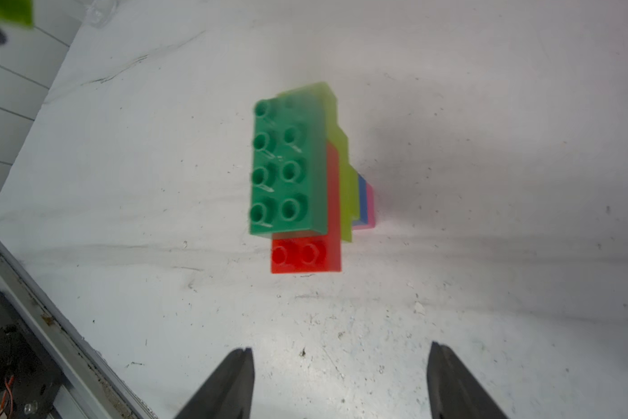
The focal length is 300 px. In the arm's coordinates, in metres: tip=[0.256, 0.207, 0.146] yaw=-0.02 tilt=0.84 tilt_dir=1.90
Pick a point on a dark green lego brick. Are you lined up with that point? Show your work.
Dark green lego brick: pixel (288, 211)
Spot straight below the gripper: (406, 328)
Gap right in the picture ≈ -0.030 m
Gap up in the picture ≈ 0.053 m
Picture right, in the arm's axes = (cos(yaw), sin(yaw)) = (cos(-0.02), sin(-0.02)) = (1.000, -0.020)
Picture up, in the arm's axes = (-sin(yaw), cos(yaw)) = (0.020, 1.000)
Move = gap right · picture right + gap up · picture up = -0.030 · (1.000, -0.020) + 0.053 · (0.020, 1.000) = (-0.029, 0.054) m
Goal = tip + move = (0.256, 0.207) + (-0.029, 0.054) = (0.227, 0.261) m
Distance to move = √((-0.029)² + 0.054²) = 0.061 m
Lined up (within 0.02 m)? 0.061 ≥ 0.02, so no
